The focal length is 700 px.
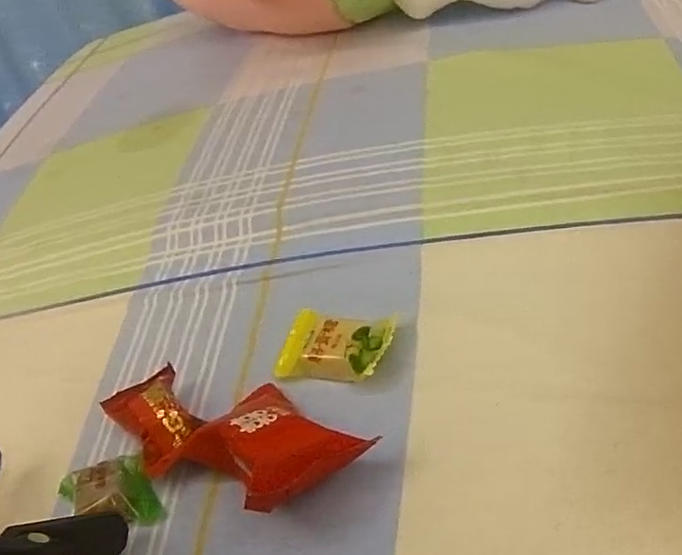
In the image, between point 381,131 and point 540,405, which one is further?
point 381,131

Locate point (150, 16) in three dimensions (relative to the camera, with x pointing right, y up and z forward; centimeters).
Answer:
(-22.1, 30.1, 75.6)

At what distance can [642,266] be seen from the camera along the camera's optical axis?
0.265m

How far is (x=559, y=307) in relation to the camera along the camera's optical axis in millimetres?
262

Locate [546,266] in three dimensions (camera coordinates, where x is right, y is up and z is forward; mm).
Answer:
(82, 6, 280)

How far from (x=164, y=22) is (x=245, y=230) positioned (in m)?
0.446

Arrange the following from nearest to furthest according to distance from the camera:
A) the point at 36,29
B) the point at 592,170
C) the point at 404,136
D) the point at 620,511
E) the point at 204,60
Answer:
the point at 620,511 → the point at 592,170 → the point at 404,136 → the point at 204,60 → the point at 36,29

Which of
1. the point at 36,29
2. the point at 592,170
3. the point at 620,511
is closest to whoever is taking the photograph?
the point at 620,511

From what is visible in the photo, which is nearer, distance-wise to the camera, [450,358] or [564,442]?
[564,442]

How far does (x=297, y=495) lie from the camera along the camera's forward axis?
0.236 meters

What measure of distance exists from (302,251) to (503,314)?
0.349 feet

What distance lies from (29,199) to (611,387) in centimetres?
41.9

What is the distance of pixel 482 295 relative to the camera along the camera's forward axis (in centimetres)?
27.8

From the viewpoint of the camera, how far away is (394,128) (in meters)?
0.389

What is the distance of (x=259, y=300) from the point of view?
0.317 metres

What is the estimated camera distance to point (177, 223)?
38.5 cm

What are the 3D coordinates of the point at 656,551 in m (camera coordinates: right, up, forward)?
(0.091, -0.078, 0.182)

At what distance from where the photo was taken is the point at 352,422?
0.252 m

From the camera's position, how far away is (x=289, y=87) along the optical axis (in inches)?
18.40

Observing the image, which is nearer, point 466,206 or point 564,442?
point 564,442

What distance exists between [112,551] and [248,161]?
245 millimetres

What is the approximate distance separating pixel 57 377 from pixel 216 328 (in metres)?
0.089

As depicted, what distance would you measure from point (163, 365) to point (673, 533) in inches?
8.59
